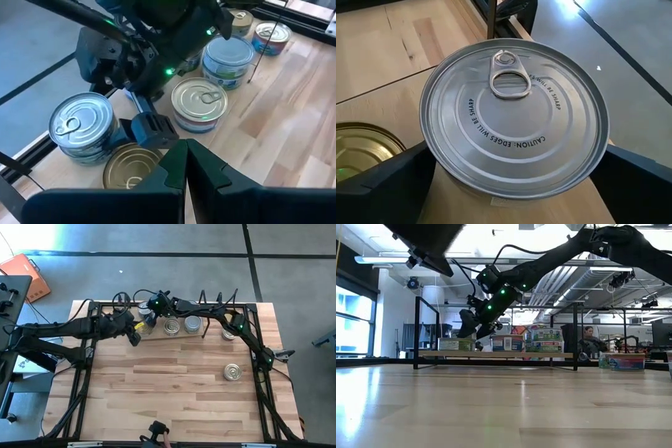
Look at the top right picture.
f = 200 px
<question>How far forward, along the gripper's axis, is the gold-topped tin at pixel (x=340, y=152) from the tips of the jaws? Use meters.</question>
<answer>0.031 m</answer>
<question>Would the gripper have to move left or right to meet the gold-topped tin at pixel (x=340, y=152)?</question>
<answer>left</answer>
<question>How far am I from the silver-topped tin at pixel (x=514, y=118), measured at the fingertips? Use meters.</question>
<answer>0.024 m</answer>
